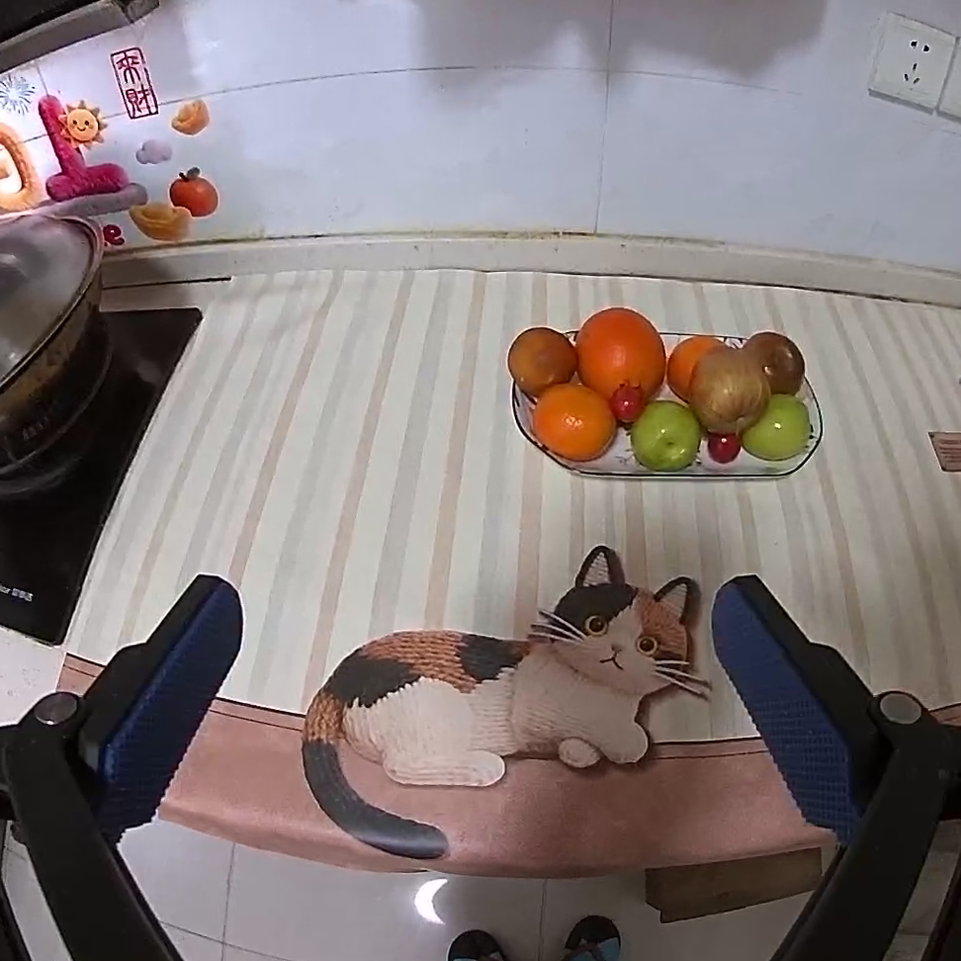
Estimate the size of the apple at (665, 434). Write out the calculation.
True size: about 5.4 cm
Opposite edges: (665, 400), (665, 471)
Apparent size = 471 - 400 = 71 px
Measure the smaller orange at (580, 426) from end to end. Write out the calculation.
True size: about 6.6 cm
Opposite edges: (537, 400), (609, 444)
Apparent size = sqrt((609 - 537)^2 + (444 - 400)^2) = 84 px
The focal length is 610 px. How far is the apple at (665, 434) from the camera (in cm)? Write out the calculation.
Depth = focal length * true size / apparent size = 610 * 5.4 / 71 = 46.4 cm
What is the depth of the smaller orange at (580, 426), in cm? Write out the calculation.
Depth = focal length * true size / apparent size = 610 * 6.6 / 84 = 47.9 cm
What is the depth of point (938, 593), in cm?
38.6
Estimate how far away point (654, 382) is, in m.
0.484
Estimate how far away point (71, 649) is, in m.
0.394
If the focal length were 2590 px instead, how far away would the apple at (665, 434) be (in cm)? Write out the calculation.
Depth = focal length * true size / apparent size = 2590 * 5.4 / 71 = 197.0 cm
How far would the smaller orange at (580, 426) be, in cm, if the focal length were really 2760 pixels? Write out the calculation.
Depth = focal length * true size / apparent size = 2760 * 6.6 / 84 = 216.9 cm
